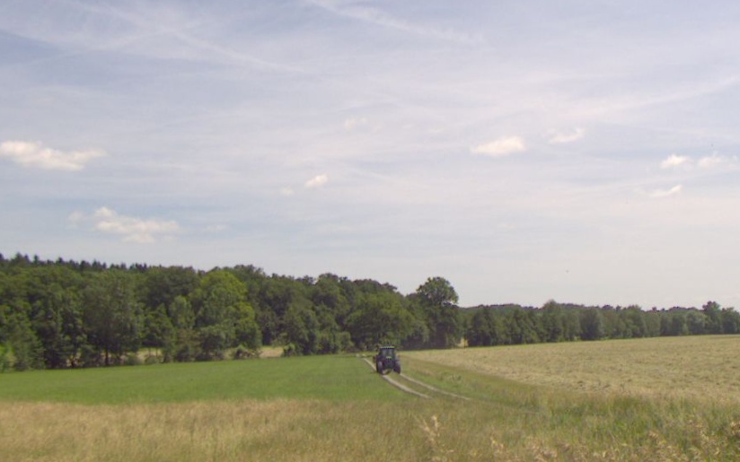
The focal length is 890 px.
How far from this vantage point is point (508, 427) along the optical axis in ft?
98.5

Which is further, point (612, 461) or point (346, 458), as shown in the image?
point (346, 458)

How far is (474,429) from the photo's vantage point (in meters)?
31.3

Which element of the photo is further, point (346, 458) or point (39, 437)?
point (39, 437)

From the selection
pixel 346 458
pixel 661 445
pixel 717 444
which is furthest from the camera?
pixel 346 458

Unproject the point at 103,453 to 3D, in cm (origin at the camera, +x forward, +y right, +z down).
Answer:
(2529, -760, 616)

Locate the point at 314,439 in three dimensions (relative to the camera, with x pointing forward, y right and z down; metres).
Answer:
(26.52, -1.65, 6.08)

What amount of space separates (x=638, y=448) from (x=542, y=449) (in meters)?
2.66

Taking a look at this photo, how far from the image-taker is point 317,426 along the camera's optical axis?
2926 cm

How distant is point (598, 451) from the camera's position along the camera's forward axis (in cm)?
2218

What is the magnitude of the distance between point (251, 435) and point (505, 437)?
8.24 m

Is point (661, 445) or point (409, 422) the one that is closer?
point (661, 445)

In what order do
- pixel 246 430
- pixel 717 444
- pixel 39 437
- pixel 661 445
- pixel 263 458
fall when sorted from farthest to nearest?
pixel 39 437, pixel 246 430, pixel 263 458, pixel 661 445, pixel 717 444

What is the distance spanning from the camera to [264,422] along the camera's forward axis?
3293cm

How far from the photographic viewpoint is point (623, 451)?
20.2 metres

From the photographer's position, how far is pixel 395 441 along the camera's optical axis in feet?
84.3

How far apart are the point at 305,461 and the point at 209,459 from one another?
3.71 meters

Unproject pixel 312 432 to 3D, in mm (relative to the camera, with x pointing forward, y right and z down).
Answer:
(28942, -1888, 6415)

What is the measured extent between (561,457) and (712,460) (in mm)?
4163

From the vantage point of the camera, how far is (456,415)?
34634 mm

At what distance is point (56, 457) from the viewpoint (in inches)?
960

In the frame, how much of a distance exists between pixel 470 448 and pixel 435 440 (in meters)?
2.60

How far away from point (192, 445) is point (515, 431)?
33.5 ft
